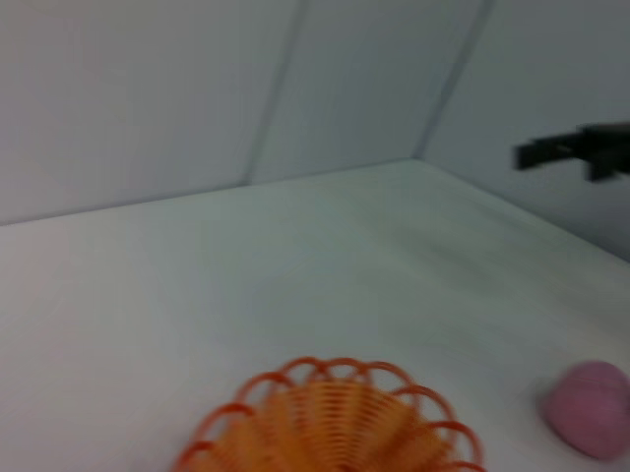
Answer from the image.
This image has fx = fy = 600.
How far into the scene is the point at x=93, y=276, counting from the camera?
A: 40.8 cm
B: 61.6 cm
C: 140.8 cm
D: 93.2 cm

A

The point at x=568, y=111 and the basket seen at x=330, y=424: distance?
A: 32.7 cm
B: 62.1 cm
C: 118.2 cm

B

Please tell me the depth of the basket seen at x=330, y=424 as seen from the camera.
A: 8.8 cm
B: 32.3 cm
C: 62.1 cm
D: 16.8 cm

B

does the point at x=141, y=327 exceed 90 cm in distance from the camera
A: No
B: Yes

A

